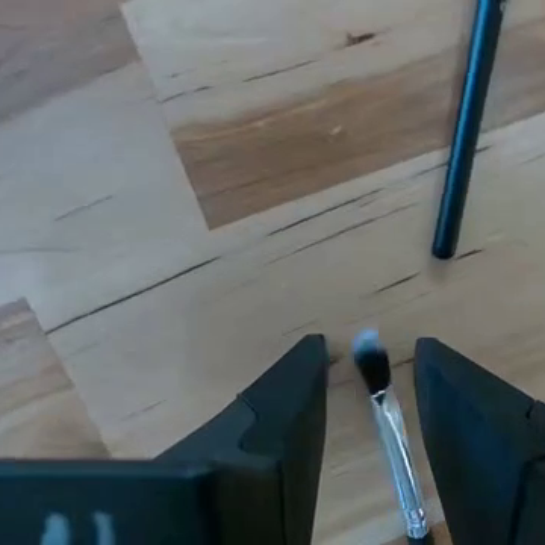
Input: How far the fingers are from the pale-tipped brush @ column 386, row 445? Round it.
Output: 2 cm
